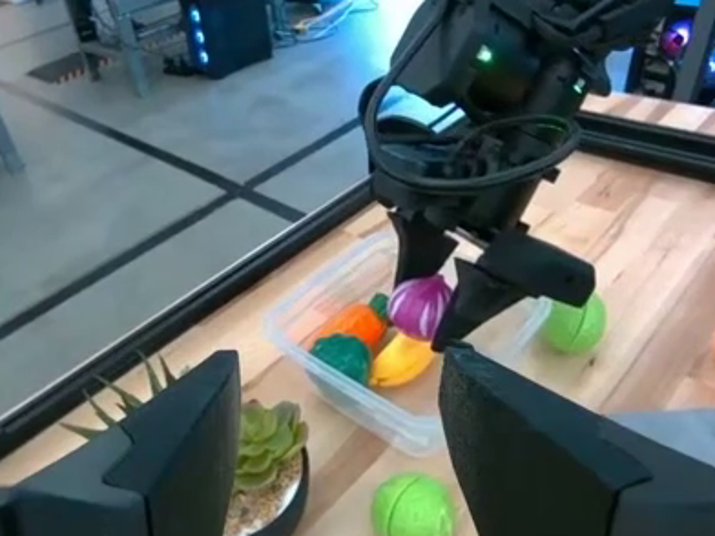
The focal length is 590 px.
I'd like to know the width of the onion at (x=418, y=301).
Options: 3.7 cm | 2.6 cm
3.7 cm

